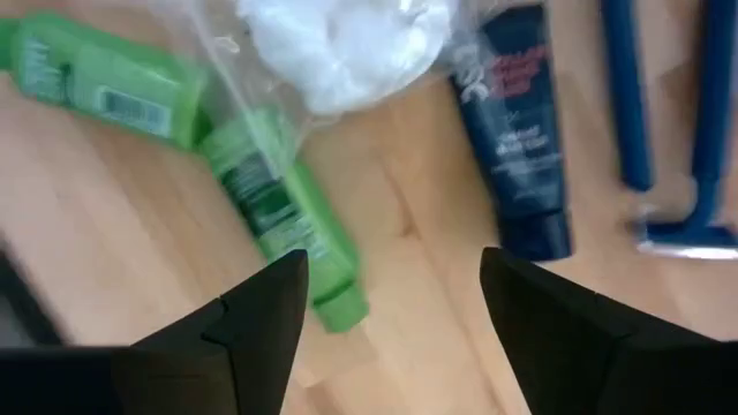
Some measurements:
Query: Which word, left or right, makes 'the black tube is not to the ___ of the gripper' false from the camera's view?
Result: Right.
Query: Seen from the wrist camera, if a straight sideways move brings the gripper against the black tube, which side of the black tube, left or right, stays untouched?
Result: Right.
Query: In the camera's view, shifting the gripper which way, right or left, would narrow the sideways gap to the green bottle located at (283, 219)?
Result: Left.
